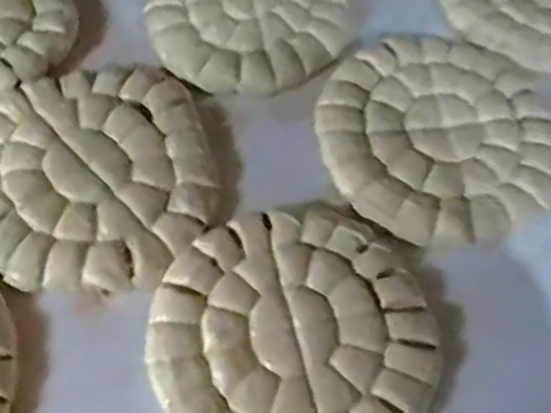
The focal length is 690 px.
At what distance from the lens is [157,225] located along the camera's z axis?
2.233 ft

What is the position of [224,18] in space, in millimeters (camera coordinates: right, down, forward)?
(-62, -220, 840)

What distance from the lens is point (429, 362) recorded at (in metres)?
0.639

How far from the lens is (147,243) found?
66.9 centimetres

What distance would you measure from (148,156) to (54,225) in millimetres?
120

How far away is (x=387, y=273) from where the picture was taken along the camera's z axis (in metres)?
0.680

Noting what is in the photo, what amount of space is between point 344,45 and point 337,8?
0.052 meters

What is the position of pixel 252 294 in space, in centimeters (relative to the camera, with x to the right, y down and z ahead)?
(-2.1, 8.2, 64.3)

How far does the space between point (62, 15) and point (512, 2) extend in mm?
551

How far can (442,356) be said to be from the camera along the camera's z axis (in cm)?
65.2

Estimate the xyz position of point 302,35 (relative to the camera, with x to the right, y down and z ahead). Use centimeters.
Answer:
(3.0, -20.0, 84.9)

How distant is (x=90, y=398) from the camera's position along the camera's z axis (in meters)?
0.605

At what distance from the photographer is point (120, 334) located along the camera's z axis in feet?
2.051

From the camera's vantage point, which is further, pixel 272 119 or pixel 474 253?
pixel 272 119

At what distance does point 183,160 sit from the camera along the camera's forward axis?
727 mm

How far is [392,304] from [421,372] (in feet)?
0.225

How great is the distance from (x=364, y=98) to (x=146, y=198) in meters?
0.279

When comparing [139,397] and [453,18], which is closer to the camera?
[139,397]

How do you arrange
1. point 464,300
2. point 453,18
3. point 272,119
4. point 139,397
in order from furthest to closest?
point 453,18, point 272,119, point 464,300, point 139,397

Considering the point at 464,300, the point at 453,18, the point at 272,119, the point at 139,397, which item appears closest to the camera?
the point at 139,397

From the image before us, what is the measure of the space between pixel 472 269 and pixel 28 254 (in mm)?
442

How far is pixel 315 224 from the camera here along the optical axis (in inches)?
27.15

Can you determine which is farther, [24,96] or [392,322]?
[24,96]
